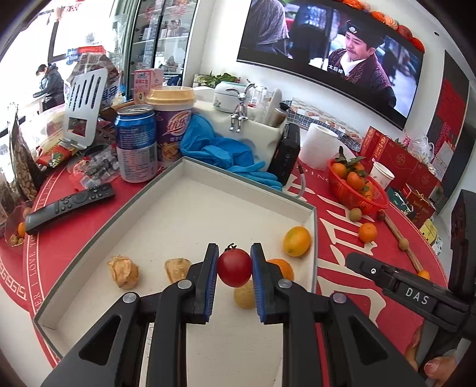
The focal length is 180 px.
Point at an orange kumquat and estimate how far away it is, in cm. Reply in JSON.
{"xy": [297, 241], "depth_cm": 19.4}
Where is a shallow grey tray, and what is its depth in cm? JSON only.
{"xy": [167, 185], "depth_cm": 24.4}
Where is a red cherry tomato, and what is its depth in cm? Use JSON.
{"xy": [234, 268], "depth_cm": 10.3}
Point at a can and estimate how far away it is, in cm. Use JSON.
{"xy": [136, 143], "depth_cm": 21.2}
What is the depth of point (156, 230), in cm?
19.8
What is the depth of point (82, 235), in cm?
16.7
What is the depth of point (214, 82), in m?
1.558
